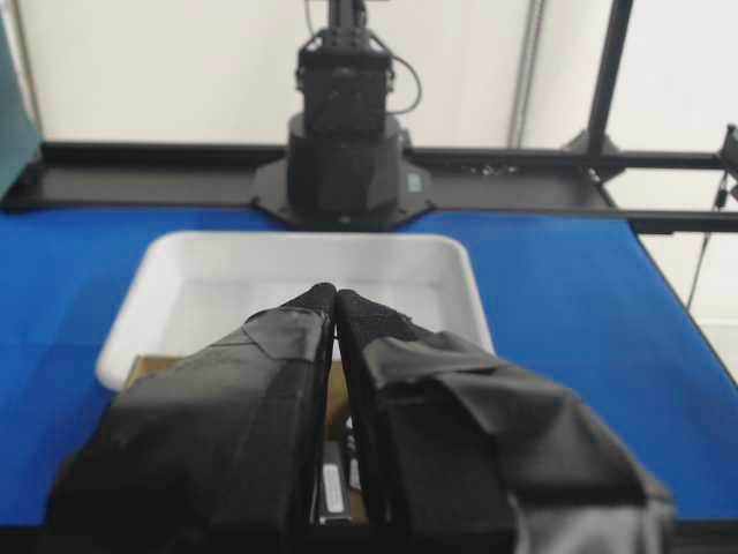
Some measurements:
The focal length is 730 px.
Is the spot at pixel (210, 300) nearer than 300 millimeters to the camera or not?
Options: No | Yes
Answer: No
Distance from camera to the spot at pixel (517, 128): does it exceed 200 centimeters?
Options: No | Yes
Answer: No
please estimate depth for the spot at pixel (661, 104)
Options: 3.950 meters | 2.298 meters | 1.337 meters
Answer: 1.337 meters
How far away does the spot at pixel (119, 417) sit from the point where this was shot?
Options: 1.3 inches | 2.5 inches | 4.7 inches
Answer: 2.5 inches
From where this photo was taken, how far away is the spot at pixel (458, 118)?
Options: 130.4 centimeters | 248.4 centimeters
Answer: 130.4 centimeters
